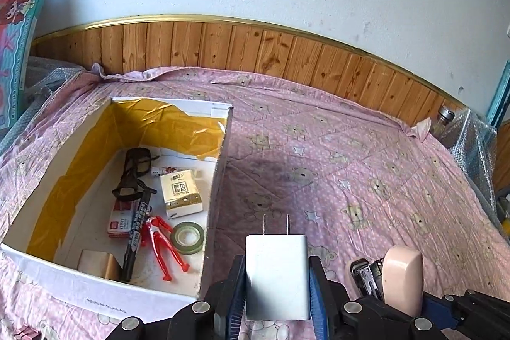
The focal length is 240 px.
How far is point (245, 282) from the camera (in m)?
0.107
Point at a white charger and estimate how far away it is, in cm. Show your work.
Location: (277, 260)
Edge pixels: (247, 277), (308, 277)
Size in the image = 308 - 247 = 61 px
Actual size ≈ 2.9 cm
Depth = focal length · actual size / size in the image = 240 · 2.9 / 61 = 11.4 cm
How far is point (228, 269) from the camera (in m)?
0.295
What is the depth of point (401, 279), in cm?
10.6
